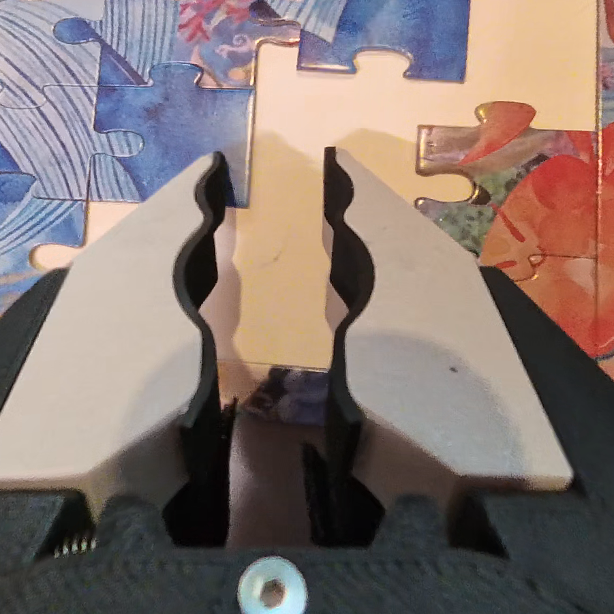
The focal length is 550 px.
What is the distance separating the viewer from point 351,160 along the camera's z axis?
4.75 inches

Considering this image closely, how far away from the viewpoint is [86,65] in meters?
0.15

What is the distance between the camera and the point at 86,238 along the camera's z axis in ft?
0.50

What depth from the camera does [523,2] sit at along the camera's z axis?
0.14 m

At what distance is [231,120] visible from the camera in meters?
0.15

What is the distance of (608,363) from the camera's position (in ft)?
0.49

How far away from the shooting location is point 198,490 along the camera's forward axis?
0.16 m

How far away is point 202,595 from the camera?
0.177 ft
